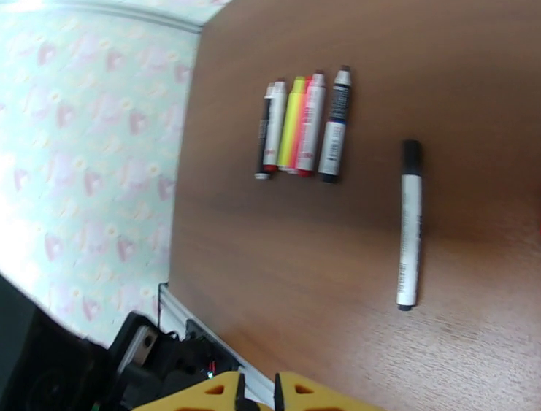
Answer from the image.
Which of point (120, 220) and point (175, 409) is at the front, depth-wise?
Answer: Point (175, 409)
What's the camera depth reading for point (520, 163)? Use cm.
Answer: 16.6cm
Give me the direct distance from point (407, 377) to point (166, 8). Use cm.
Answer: 89.9cm
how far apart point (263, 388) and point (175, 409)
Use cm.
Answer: 38.5cm
